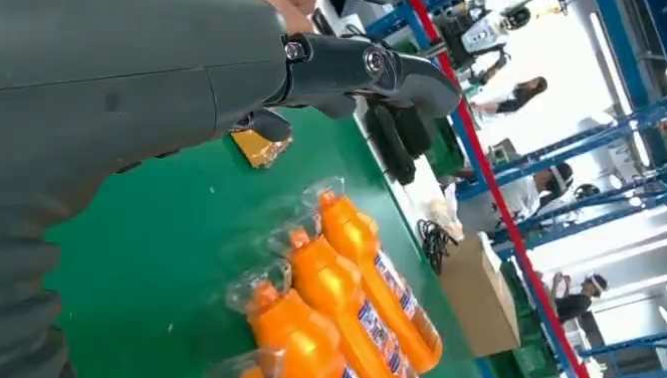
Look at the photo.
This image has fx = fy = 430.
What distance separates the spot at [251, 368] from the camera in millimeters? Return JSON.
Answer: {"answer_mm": 329}
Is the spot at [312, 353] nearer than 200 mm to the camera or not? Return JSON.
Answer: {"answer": false}
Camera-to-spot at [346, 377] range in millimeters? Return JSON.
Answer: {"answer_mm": 373}
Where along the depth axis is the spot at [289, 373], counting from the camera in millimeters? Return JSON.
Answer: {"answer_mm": 341}
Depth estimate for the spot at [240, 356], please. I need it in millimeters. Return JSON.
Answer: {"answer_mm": 339}
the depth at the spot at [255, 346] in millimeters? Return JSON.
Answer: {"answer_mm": 396}
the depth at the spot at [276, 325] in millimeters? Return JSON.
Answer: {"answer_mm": 355}
